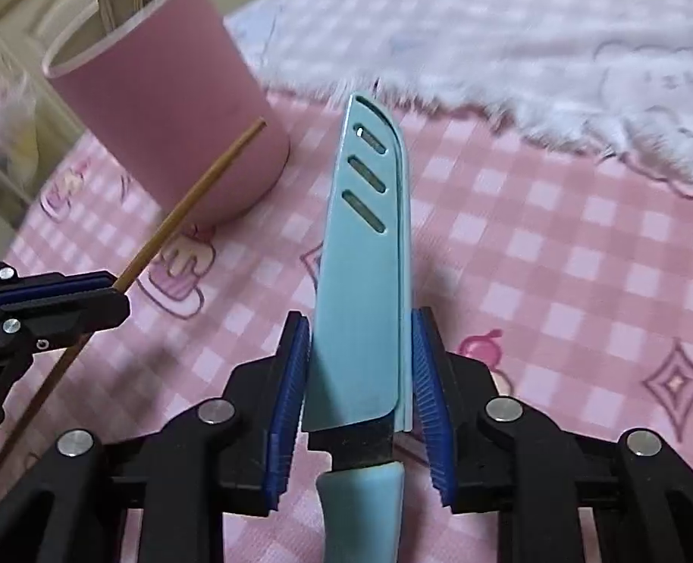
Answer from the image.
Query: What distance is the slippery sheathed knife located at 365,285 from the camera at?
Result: about 12.3 cm
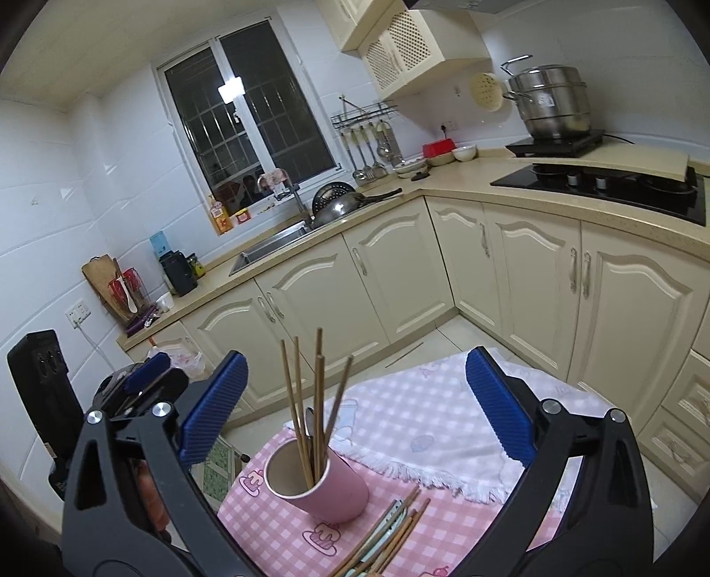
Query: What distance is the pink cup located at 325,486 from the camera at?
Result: about 21.4 cm
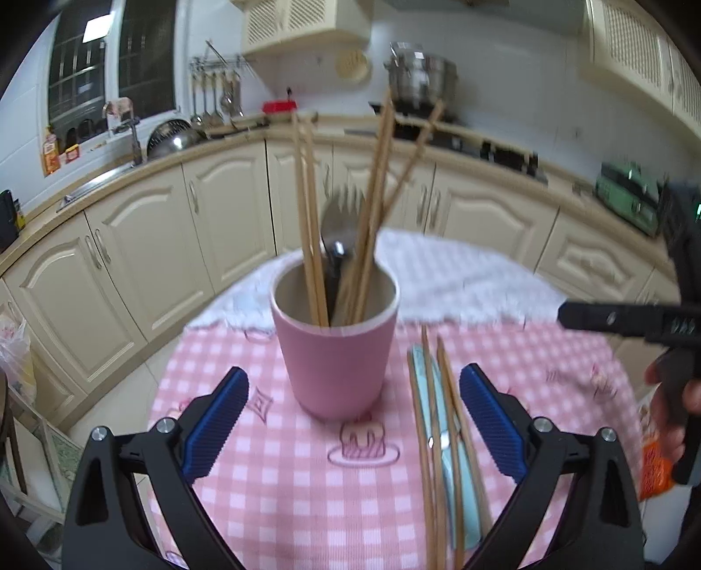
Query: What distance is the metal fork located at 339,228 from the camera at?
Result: about 18.4 cm
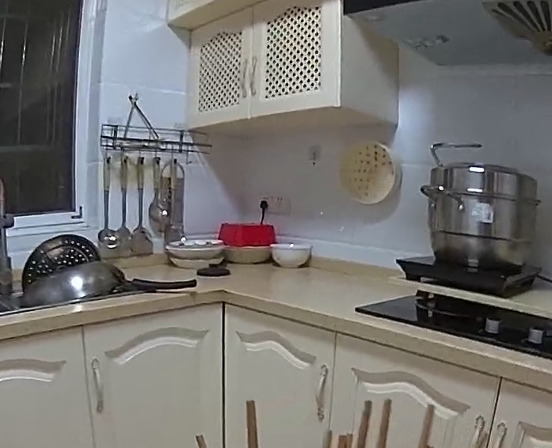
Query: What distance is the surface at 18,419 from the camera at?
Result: about 94.7 cm
